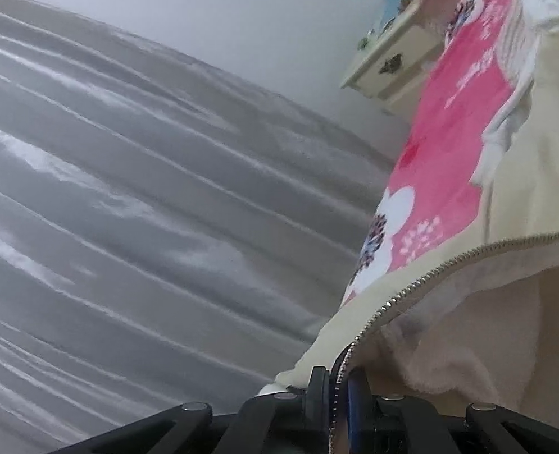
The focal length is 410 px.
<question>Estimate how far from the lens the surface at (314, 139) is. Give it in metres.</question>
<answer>approx. 1.56 m</answer>
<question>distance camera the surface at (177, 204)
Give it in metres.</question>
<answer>approx. 1.42 m</answer>
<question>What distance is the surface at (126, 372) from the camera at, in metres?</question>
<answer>approx. 1.33 m</answer>
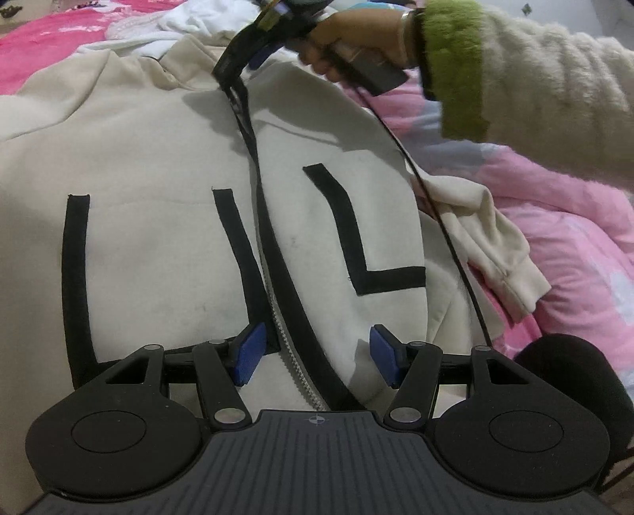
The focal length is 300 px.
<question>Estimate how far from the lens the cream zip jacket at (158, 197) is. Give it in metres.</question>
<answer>approx. 0.16 m</answer>
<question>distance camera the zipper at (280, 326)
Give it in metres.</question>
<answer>approx. 0.15 m</answer>
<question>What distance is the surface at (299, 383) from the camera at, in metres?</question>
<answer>approx. 0.14 m</answer>
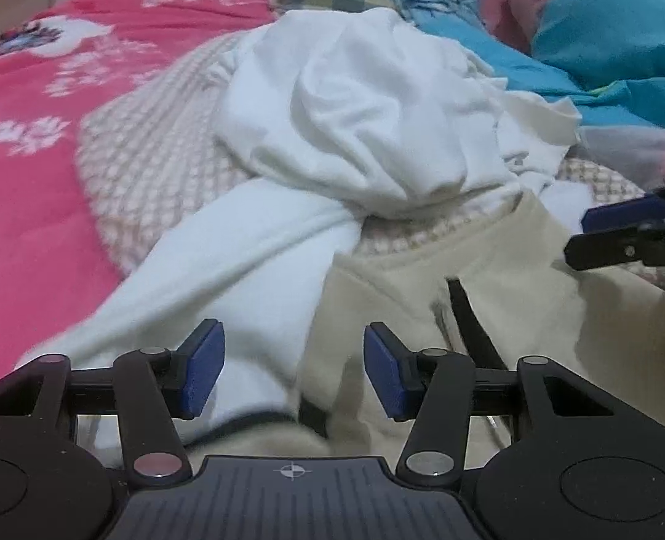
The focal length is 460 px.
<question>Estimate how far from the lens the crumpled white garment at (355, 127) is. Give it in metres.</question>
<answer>approx. 0.26 m</answer>
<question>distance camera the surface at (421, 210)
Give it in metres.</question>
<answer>approx. 0.27 m</answer>
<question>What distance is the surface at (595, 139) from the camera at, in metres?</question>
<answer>approx. 0.36 m</answer>
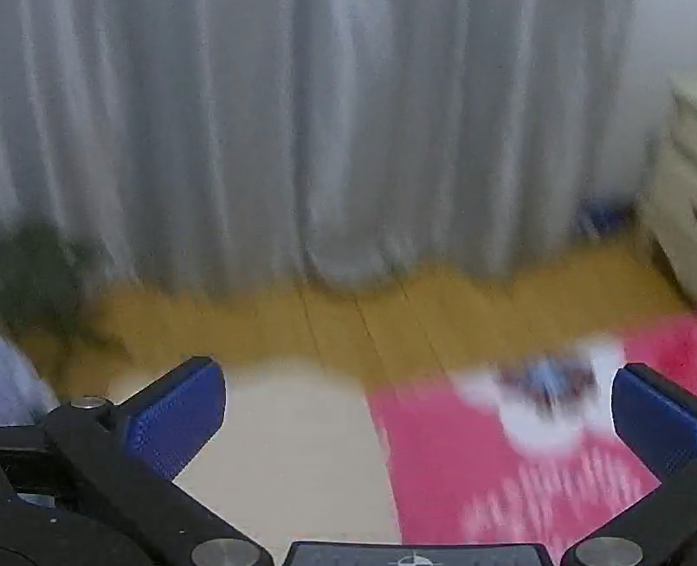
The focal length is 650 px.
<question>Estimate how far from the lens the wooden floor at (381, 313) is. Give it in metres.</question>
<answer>approx. 1.52 m</answer>
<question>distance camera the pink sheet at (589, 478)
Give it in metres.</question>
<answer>approx. 0.64 m</answer>
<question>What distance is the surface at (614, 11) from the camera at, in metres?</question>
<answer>approx. 1.29 m</answer>
